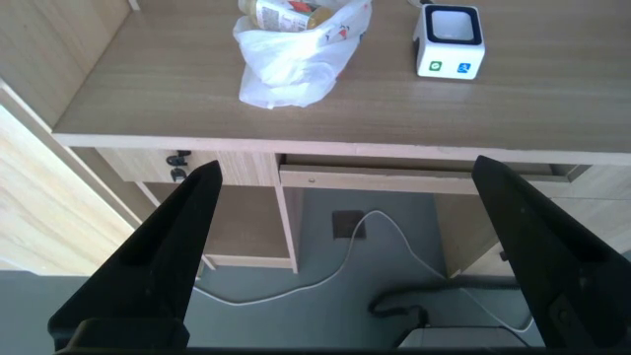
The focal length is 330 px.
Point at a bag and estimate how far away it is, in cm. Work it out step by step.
Position in the image: (297, 62)
Edge pixels: (244, 57), (354, 50)
Size in the image = sqrt((354 - 244)^2 + (57 - 50)^2) = 110 px
Physical size: about 14.5 cm
Distance from the camera = focal length * physical size / size in the image = 330 * 14.5 / 110 = 43.5 cm
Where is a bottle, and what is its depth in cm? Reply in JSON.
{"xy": [306, 19], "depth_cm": 51.7}
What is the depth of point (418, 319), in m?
0.990
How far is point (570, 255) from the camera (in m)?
0.079
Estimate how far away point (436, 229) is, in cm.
112.2
